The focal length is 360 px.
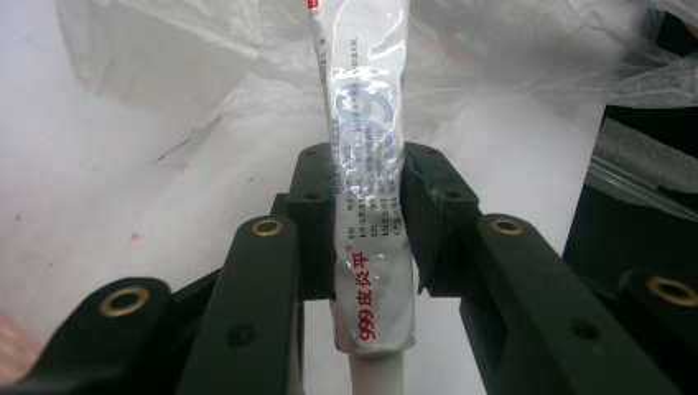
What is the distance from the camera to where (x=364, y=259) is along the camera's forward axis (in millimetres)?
95

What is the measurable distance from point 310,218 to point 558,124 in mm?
230

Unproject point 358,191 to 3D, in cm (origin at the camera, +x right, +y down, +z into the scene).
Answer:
(0.2, -0.2, 9.9)

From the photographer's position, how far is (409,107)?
0.23 metres

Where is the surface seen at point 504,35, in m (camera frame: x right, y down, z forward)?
(0.128, -0.135, 0.294)

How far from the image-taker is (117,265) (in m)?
0.16

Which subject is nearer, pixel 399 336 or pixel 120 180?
pixel 399 336

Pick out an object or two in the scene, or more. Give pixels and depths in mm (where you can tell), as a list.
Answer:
- bag (204, 50)
- tube (367, 124): 97 mm

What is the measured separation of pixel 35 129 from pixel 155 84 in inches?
2.58

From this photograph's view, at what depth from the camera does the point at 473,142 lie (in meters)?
0.23

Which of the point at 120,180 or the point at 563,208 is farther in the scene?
the point at 563,208

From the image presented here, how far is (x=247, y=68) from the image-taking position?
0.768ft

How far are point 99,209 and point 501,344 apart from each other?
0.18 m

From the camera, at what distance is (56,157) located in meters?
0.18

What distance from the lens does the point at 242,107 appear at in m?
0.22

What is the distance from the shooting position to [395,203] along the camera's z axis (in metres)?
0.10

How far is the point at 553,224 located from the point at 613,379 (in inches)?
6.91

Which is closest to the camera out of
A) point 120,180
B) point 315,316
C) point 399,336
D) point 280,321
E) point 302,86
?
point 280,321
